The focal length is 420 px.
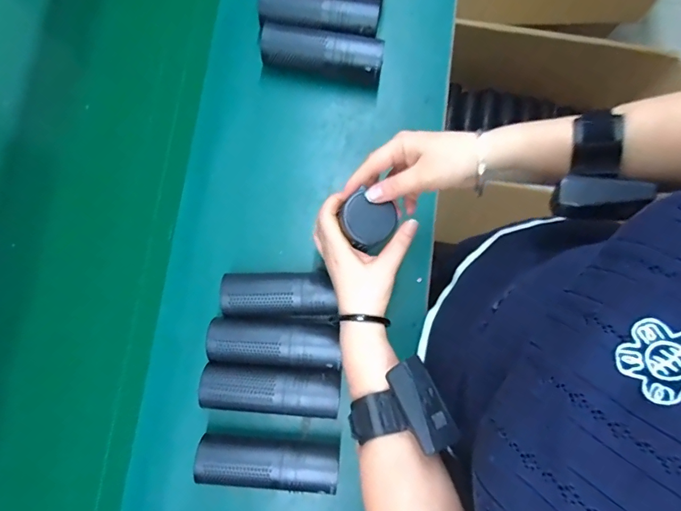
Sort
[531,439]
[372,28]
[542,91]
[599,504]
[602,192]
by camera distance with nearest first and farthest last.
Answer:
[599,504] < [531,439] < [602,192] < [372,28] < [542,91]

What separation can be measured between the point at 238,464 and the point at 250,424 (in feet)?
0.207

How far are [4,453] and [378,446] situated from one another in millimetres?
573

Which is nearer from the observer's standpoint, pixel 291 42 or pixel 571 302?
pixel 571 302

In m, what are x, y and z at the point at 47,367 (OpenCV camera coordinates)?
(-0.448, 0.171, 0.641)

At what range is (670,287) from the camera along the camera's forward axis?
184 mm

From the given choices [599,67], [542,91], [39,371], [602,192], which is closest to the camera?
[602,192]

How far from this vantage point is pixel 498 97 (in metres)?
1.274

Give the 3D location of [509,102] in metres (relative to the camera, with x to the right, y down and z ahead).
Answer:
(0.517, -0.465, 1.279)

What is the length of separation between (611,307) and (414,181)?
219 mm

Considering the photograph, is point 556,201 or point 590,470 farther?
point 556,201

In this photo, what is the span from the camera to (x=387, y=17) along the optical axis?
0.605 metres

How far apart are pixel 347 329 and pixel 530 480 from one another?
0.755 ft

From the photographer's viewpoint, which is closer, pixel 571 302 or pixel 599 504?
pixel 599 504

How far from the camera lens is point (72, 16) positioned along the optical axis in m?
0.674

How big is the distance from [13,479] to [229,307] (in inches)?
16.43

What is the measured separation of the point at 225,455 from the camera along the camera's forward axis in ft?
1.565

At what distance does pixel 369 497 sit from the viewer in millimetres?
333

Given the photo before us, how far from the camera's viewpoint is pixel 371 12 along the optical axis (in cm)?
56.5

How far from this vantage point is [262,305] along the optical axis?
0.507 meters

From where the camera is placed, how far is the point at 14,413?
0.610 m

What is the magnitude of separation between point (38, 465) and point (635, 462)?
747 millimetres

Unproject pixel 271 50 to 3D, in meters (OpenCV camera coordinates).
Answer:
(-0.094, -0.280, 0.571)
